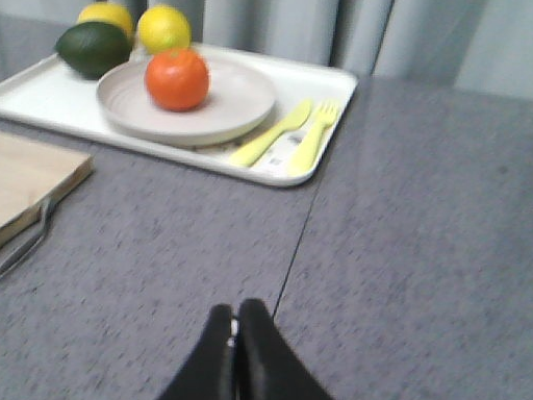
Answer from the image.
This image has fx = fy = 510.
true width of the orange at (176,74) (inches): 2.7
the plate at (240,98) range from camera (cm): 61.5
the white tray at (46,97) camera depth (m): 0.598
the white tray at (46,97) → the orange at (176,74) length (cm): 16.9
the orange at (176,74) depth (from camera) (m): 0.538
